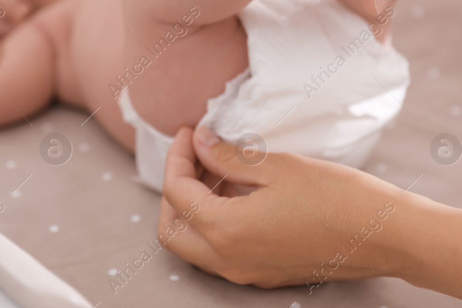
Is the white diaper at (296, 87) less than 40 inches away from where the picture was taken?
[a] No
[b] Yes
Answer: b
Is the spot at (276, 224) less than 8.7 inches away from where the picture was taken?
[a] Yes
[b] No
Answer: b
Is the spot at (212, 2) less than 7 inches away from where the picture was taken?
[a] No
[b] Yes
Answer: a
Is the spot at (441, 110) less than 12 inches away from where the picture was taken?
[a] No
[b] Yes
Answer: a
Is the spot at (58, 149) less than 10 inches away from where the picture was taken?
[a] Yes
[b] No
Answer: b
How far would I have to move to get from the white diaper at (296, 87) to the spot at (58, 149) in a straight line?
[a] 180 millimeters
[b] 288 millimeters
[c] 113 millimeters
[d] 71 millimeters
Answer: a
